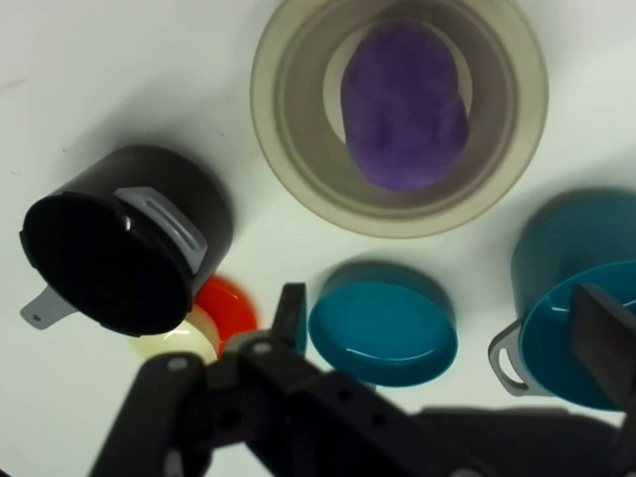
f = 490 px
What is the distance between the camera and the spot at (309, 269)? Use inches. Round it. Leave out the unit.
15
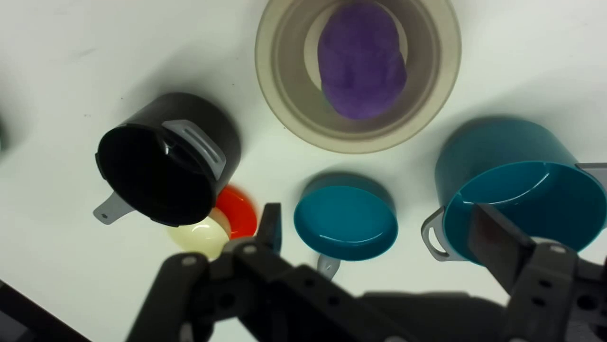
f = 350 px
What is the distance between the camera and the spot at (136, 47)? Use inches. Round it. Leave out the unit.
13
